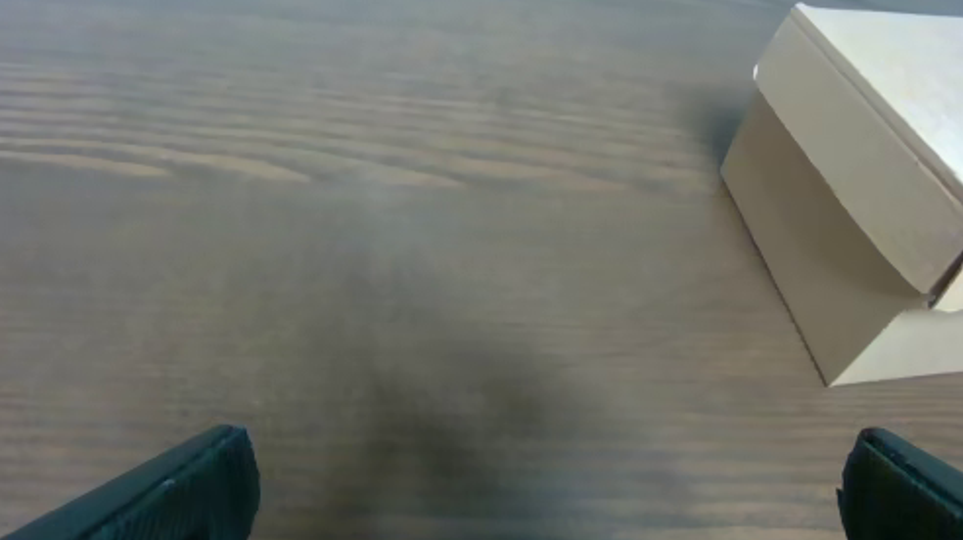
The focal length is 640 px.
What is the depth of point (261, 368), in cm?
23.6
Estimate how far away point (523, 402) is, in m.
0.242
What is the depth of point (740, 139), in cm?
31.9
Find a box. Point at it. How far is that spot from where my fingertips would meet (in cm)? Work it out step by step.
Where the fingertips would meet: at (538, 463), depth ≈ 9.5 cm
Box: at (946, 161), depth ≈ 20.2 cm
Ahead = object depth − fingertip depth = 20.2 − 9.5 = 10.7 cm
Right of the fingertips ≈ 13.0 cm
Down from the fingertips ≈ -5.8 cm
Total distance = √(ahead² + right² + down²) = √(10.7² + 13.0² + (-5.8)²) = 17.8 cm
